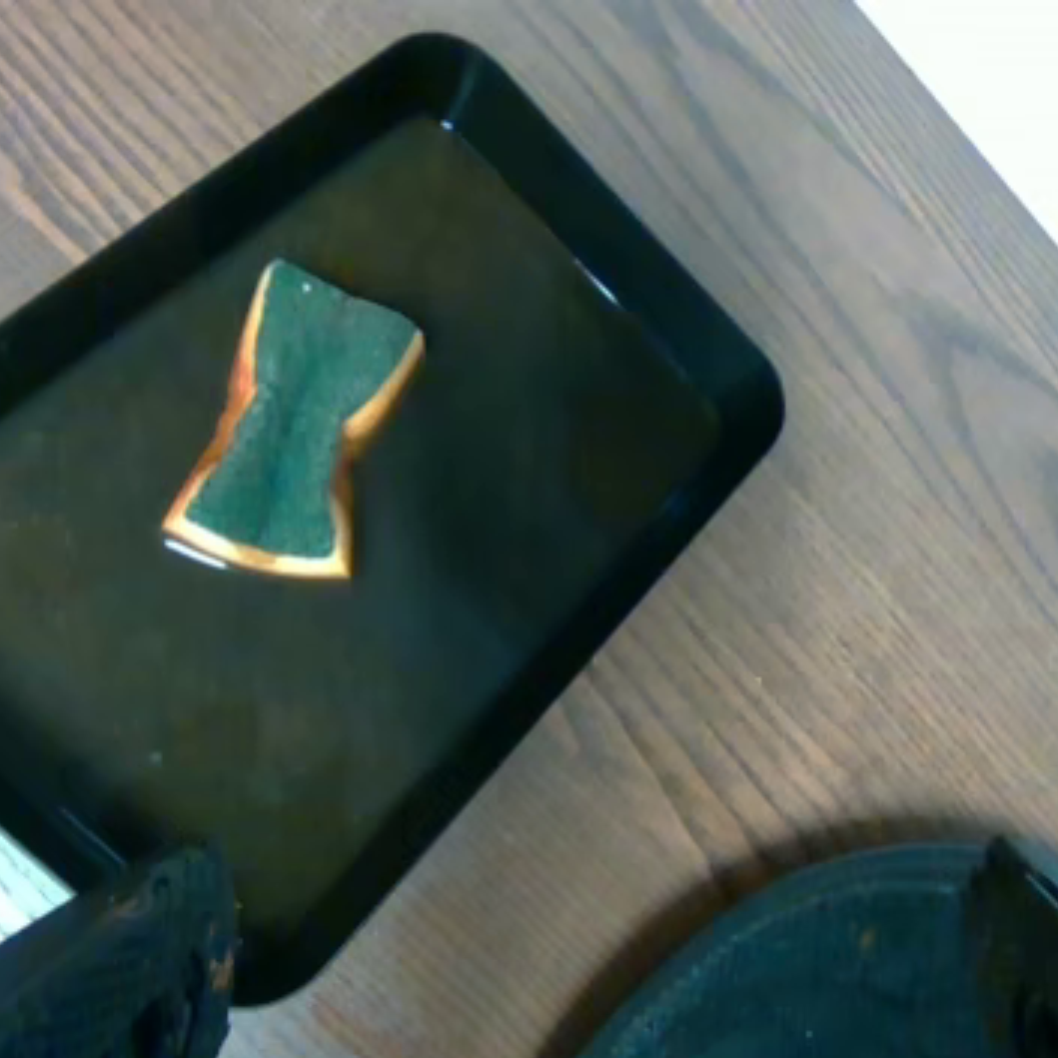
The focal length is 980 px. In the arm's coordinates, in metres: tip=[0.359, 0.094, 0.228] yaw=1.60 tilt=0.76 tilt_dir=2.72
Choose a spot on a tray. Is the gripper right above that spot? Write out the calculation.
Tray: at (157, 702)
Going straight down, the gripper lands at: (310, 789)
Error right in the picture ≈ -0.046 m
Error up in the picture ≈ 0.025 m
Picture right, in the arm's axes = (cos(yaw), sin(yaw)) = (cos(1.60), sin(1.60)) = (-0.029, 1.000)
Picture up, in the arm's axes = (-sin(yaw), cos(yaw)) = (-1.000, -0.029)
Move = error right × picture right + error up × picture up = -0.046 × (-0.029, 1.000) + 0.025 × (-1.000, -0.029) = (-0.024, -0.047) m
New position = tip + move = (0.359, 0.094) + (-0.024, -0.047) = (0.335, 0.047) m
Length of the move = √((-0.024)² + (-0.047)²) = 0.053 m
Lined up (within 0.02 m)? 0.053 ≥ 0.02, so no
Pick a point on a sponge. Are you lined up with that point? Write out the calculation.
Sponge: at (331, 349)
Going straight down, the gripper lands at: (310, 789)
Error right in the picture ≈ -0.007 m (as if seen from straight overhead; perspective puts the point's pixel right of the landing spot)
Error up in the picture ≈ 0.134 m
Picture right, in the arm's axes = (cos(yaw), sin(yaw)) = (cos(1.60), sin(1.60)) = (-0.029, 1.000)
Picture up, in the arm's axes = (-sin(yaw), cos(yaw)) = (-1.000, -0.029)
Move = error right × picture right + error up × picture up = -0.007 × (-0.029, 1.000) + 0.134 × (-1.000, -0.029) = (-0.134, -0.011) m
New position = tip + move = (0.359, 0.094) + (-0.134, -0.011) = (0.225, 0.083) m
Length of the move = √((-0.134)² + (-0.011)²) = 0.134 m
Lined up (within 0.02 m)? 0.134 ≥ 0.02, so no
